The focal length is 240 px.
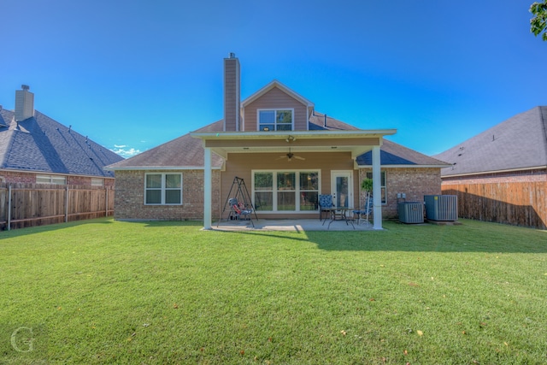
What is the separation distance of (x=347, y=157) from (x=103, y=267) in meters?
9.96

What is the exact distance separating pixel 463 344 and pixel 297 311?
1595mm

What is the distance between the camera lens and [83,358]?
6.87ft

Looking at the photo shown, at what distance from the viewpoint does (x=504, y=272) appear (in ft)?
13.5

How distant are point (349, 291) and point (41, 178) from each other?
15.5 metres

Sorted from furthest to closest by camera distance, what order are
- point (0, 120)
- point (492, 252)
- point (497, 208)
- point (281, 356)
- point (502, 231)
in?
point (0, 120) > point (497, 208) > point (502, 231) > point (492, 252) > point (281, 356)

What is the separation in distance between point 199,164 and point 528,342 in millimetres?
10925

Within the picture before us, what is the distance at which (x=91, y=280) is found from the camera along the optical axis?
3701mm

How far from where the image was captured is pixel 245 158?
37.7ft

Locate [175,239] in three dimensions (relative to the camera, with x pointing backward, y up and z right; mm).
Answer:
(-6664, -1587, -2711)

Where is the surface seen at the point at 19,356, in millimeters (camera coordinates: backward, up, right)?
(-2121, -1530, -2242)

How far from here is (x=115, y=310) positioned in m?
2.82

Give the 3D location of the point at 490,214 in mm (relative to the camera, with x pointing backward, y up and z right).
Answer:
(-10781, -1456, 9712)

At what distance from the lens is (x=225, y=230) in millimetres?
8281

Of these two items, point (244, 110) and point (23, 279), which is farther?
point (244, 110)

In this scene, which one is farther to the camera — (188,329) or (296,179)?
(296,179)

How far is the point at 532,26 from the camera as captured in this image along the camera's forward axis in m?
3.27

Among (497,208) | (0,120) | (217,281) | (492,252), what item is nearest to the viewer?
(217,281)

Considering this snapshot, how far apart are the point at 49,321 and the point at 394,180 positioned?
11861 millimetres

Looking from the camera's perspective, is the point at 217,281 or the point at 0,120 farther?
the point at 0,120

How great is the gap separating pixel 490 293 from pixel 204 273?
4.16 m

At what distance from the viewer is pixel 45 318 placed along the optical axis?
8.72 ft

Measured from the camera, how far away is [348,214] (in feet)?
37.2
